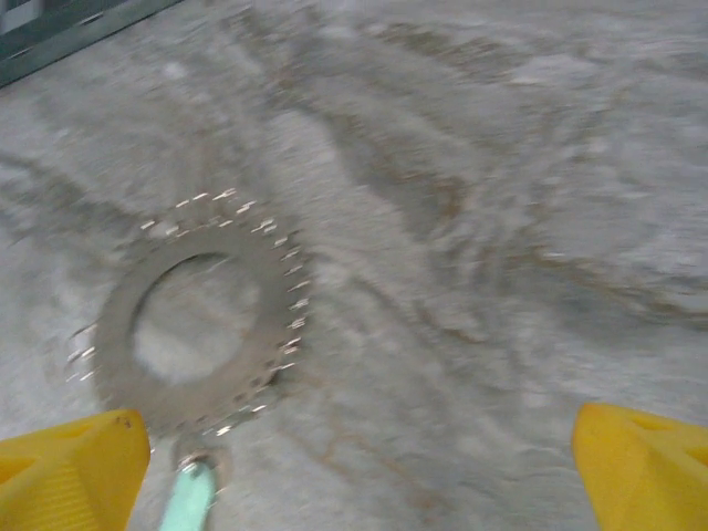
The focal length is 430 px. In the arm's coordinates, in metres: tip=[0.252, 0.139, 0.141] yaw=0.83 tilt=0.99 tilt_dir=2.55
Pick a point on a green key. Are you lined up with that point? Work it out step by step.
Green key: at (189, 501)
Spot straight below the gripper: (421, 475)
Offset right in the image ≈ -0.114 m
Offset up in the image ≈ -0.008 m
Image right, in the arm's axes = (cos(yaw), sin(yaw)) = (cos(0.83), sin(0.83)) = (0.675, 0.738)
Image up, in the arm's axes = (-sin(yaw), cos(yaw)) = (-0.738, 0.675)
Move = offset right · image right + offset up · image up = -0.114 · (0.675, 0.738) + (-0.008) · (-0.738, 0.675) = (-0.071, -0.090) m
Goal = tip + move = (0.252, 0.139) + (-0.071, -0.090) = (0.181, 0.049) m
Length of the move = √((-0.071)² + (-0.090)²) = 0.115 m
Lined up (within 0.02 m)? 0.115 ≥ 0.02, so no
